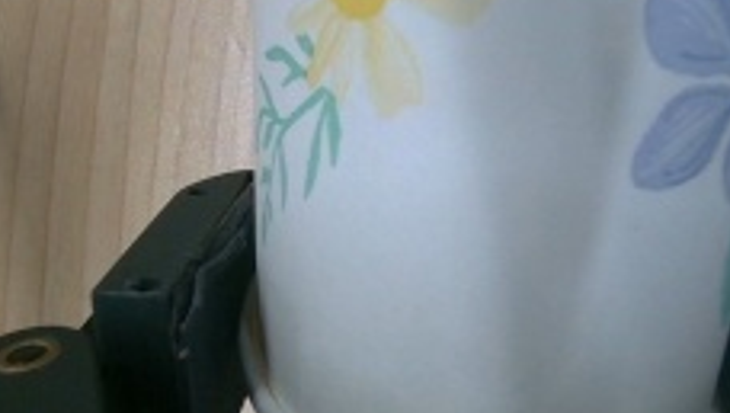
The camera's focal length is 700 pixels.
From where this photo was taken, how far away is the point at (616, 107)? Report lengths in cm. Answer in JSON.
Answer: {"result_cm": 4.8}
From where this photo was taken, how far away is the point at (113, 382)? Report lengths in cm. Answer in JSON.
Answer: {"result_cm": 6.9}
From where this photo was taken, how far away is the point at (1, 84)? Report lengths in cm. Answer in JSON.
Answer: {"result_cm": 19.1}
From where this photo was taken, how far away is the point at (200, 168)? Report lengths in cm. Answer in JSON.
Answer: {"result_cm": 17.5}
